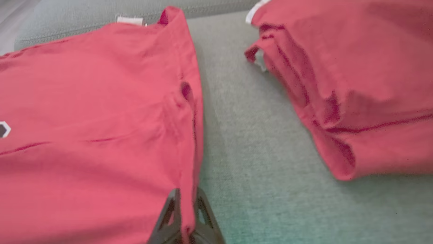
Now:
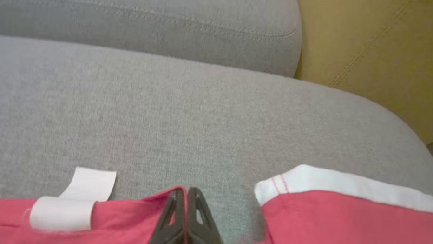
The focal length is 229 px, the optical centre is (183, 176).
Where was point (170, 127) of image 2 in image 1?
hidden
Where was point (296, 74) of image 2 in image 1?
hidden
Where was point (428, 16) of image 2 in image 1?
out of view
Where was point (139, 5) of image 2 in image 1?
[149, 11]
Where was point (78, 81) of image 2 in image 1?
hidden
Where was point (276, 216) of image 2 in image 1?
[259, 17]
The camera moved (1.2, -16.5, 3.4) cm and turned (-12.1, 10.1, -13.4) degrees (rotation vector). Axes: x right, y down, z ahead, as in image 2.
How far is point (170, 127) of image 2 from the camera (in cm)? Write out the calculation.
In image 1: hidden, so can't triangulate
Depth ~ 16.8 cm
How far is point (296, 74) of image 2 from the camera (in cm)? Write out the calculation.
In image 1: hidden, so can't triangulate
Depth ~ 37.2 cm
